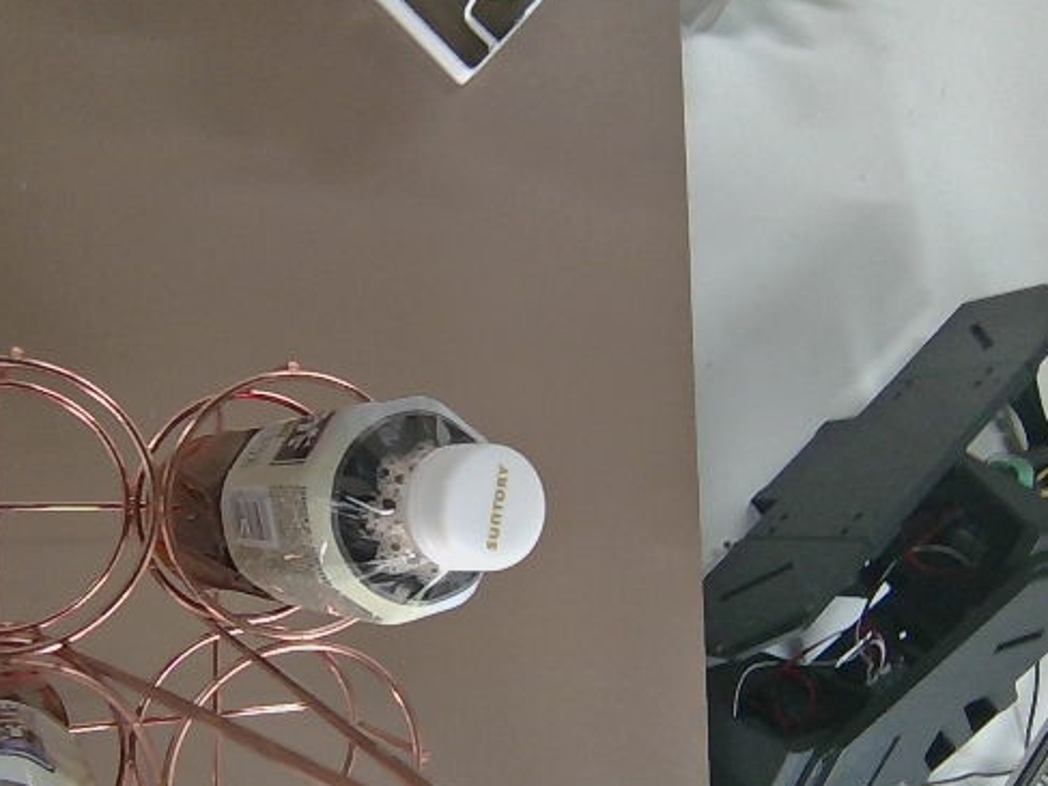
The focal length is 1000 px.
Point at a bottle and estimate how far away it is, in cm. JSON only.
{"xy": [369, 511], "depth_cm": 26.0}
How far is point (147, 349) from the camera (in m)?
0.52
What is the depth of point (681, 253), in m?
0.64
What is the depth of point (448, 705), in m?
0.57
